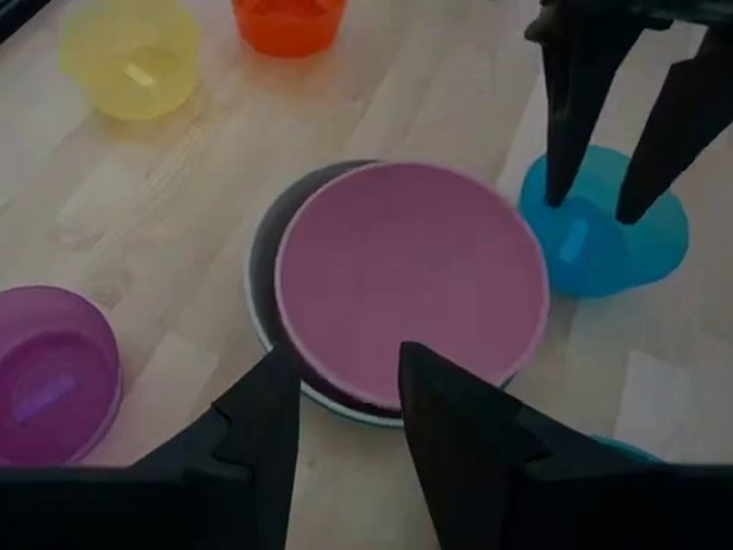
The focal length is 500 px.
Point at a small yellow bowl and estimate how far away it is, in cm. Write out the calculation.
Position in the image: (129, 40)
Edge pixels: (60, 60), (196, 60)
Size in pixels = 196 − 60 = 136 px
Physical size ≈ 11.4 cm
Depth = focal length × physical size ÷ size in pixels = 500 × 11.4 ÷ 136 = 41.9 cm
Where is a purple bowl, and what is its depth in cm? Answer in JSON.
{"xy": [14, 396], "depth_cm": 31.8}
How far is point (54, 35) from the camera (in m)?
0.46
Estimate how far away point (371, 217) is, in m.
0.29
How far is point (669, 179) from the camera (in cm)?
19.1
